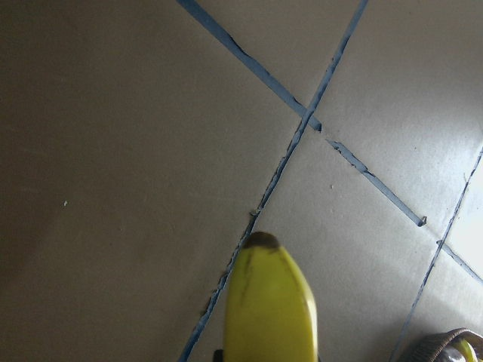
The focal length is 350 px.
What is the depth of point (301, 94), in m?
0.34
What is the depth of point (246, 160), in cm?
31.9
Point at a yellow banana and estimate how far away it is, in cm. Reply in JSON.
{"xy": [270, 317], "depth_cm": 10.9}
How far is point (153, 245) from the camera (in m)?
0.28
